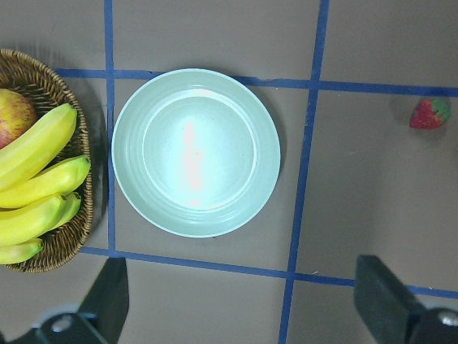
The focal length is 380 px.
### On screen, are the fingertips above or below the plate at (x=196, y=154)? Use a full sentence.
In the picture, the fingertips are below the plate at (x=196, y=154).

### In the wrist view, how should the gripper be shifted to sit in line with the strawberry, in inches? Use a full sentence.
In its own frame, the gripper should go toward the strawberry by 8.0 in right and 1.9 in up.

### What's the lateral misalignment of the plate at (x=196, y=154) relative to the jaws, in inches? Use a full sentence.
The side offset from the fingertips to the plate at (x=196, y=154) works out to 1.5 in left.

